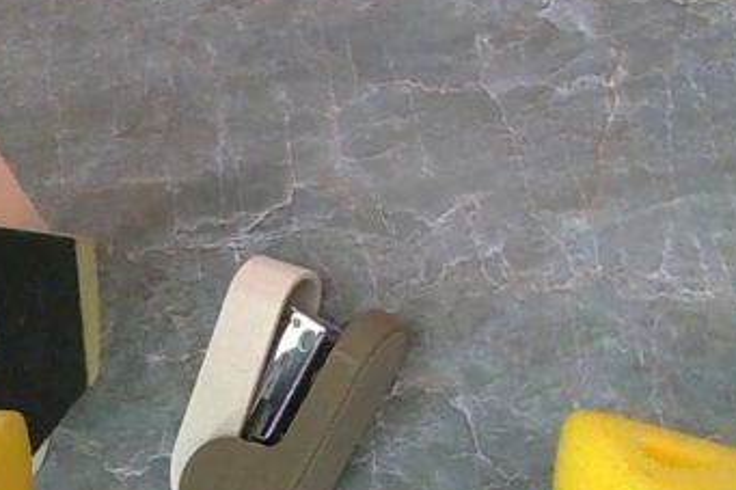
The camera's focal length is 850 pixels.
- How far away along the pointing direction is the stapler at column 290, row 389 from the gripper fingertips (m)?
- 0.082 meters
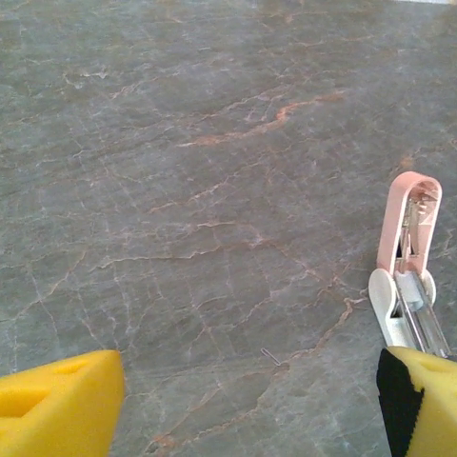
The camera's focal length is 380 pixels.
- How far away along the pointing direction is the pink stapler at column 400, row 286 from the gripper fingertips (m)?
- 0.105 meters
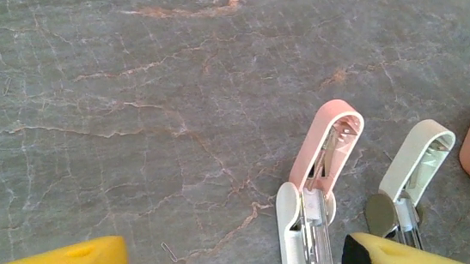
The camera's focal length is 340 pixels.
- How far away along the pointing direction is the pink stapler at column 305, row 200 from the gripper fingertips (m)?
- 0.092 meters
